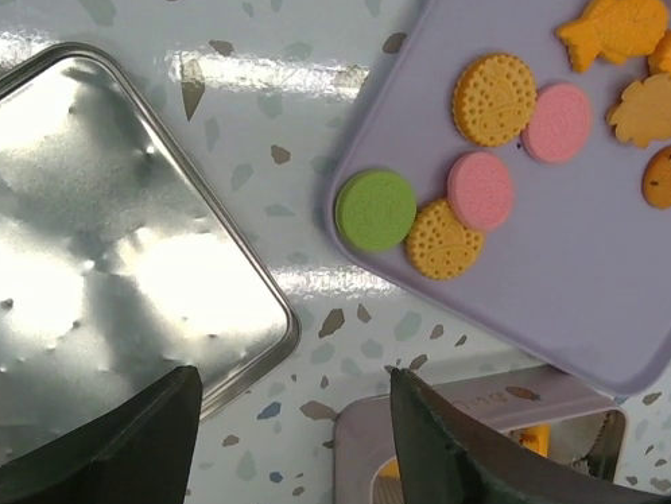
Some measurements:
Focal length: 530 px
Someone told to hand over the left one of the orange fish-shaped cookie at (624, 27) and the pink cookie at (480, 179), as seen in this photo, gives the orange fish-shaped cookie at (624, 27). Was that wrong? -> yes
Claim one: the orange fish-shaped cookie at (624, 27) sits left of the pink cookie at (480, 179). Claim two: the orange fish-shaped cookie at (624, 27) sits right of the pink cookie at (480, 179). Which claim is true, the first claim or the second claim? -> the second claim
